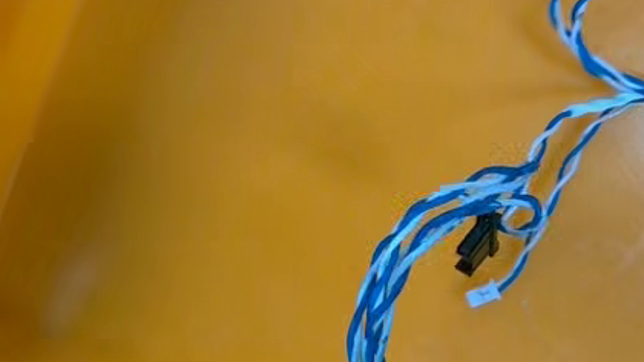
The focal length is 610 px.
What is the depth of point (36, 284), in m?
0.173
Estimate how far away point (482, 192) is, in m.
0.156
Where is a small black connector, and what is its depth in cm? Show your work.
Position in the image: (479, 244)
Opposite edges: (462, 271), (501, 213)
Size in pixels = sqrt((501 - 462)^2 + (271 - 213)^2) = 70 px
True size ≈ 1.9 cm
Depth = focal length * true size / size in pixels = 610 * 1.9 / 70 = 16.6 cm
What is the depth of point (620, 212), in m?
0.158
